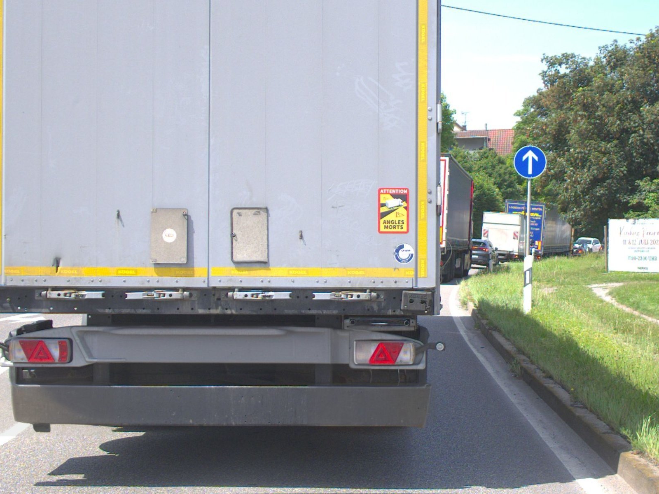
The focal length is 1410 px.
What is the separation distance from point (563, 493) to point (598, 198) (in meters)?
44.5

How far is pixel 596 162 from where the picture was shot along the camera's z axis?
51732 mm

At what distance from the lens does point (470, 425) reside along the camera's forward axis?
10795 mm

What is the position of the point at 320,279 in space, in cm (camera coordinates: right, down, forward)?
(-5, 18, 772)

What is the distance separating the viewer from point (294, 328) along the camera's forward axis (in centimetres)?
1334

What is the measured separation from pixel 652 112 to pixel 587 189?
11.9ft

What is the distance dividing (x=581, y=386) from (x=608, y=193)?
3971cm

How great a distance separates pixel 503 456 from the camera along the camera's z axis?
932cm

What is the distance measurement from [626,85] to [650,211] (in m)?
4.67

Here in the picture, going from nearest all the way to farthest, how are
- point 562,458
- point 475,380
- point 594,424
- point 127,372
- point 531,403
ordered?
point 127,372, point 562,458, point 594,424, point 531,403, point 475,380

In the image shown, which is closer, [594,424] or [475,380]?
[594,424]

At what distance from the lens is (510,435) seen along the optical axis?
10.2 metres

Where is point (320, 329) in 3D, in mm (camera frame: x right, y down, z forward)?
(-74, 646, 11178)

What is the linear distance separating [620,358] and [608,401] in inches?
147

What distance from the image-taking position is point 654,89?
165 feet

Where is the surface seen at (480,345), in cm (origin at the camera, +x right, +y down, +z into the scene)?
(197, 127, 1836)

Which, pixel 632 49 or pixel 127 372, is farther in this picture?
pixel 632 49

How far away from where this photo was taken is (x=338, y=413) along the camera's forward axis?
25.7 ft

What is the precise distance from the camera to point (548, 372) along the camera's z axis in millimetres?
13419

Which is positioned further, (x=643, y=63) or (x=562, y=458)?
(x=643, y=63)

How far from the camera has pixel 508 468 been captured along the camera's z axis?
875 centimetres

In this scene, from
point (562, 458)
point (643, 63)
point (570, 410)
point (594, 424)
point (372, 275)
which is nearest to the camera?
point (372, 275)

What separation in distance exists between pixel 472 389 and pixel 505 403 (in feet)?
3.29
